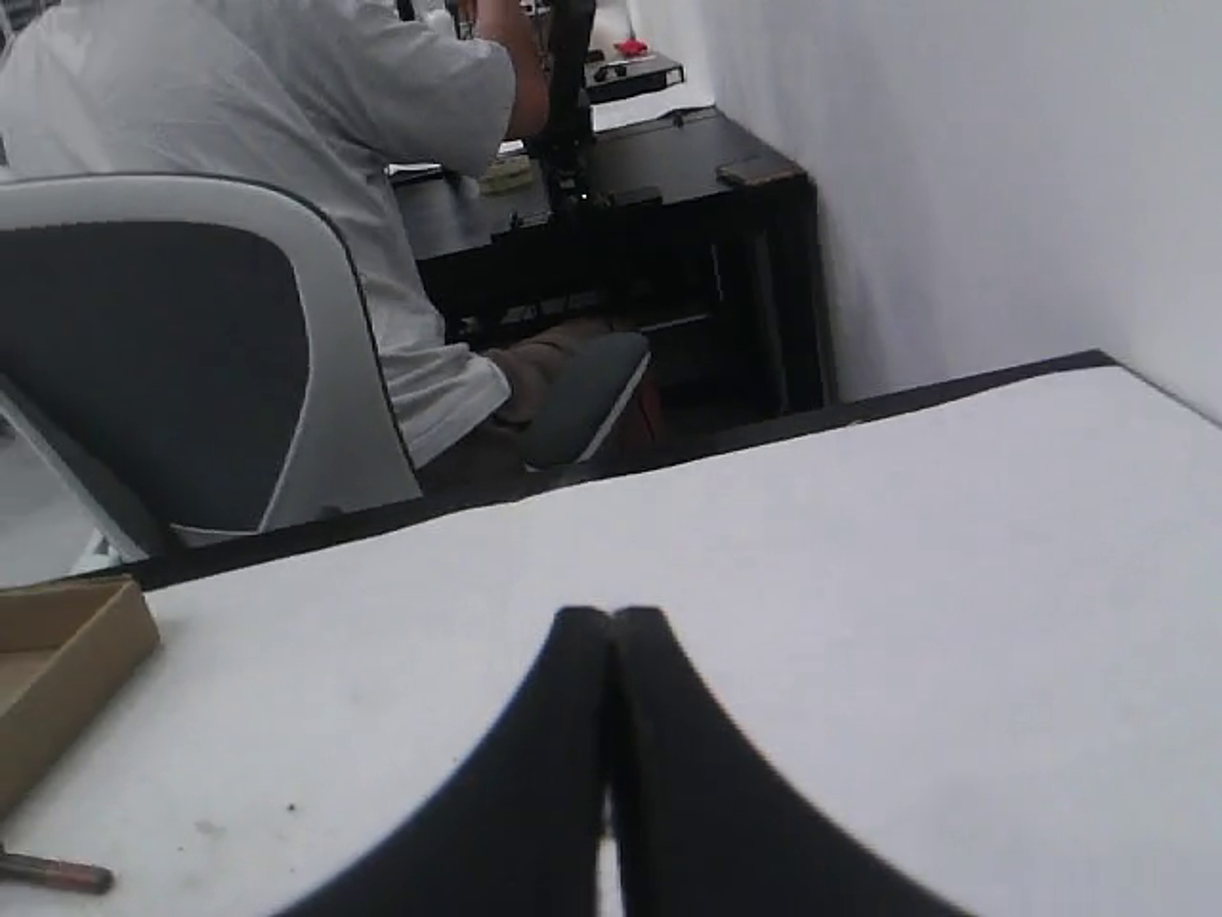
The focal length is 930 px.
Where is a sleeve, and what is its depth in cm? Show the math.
Position in the image: (413, 94)
Edge pixels: (310, 55), (506, 124)
Size in the image = sqrt((506 - 310)^2 + (124 - 55)^2) = 208 px
Actual size ≈ 23.1 cm
Distance from the camera = focal length * actual size / size in the image = 930 * 23.1 / 208 = 103.3 cm
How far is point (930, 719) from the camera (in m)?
0.364
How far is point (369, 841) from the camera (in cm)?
37.1
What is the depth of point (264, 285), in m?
0.719
